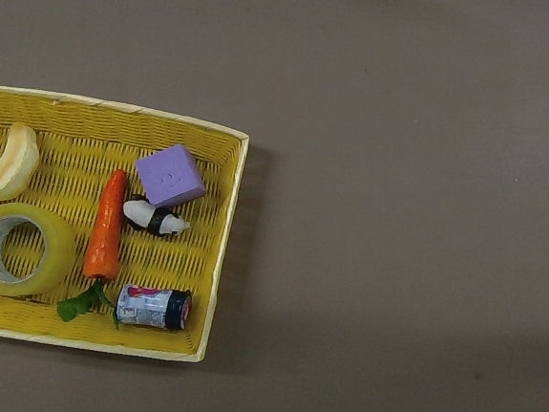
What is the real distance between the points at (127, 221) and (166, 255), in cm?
6.6
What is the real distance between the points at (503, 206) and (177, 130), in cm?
44.4
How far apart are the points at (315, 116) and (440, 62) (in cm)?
18.9
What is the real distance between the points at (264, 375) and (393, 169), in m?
0.319
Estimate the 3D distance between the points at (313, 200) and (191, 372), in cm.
27.3
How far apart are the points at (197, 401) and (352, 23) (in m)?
0.550
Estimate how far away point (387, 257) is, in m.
0.867
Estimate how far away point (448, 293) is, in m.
0.862
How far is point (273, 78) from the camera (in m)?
0.898
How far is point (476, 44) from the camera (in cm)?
91.3
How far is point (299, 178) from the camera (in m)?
0.884
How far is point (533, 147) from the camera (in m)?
0.890
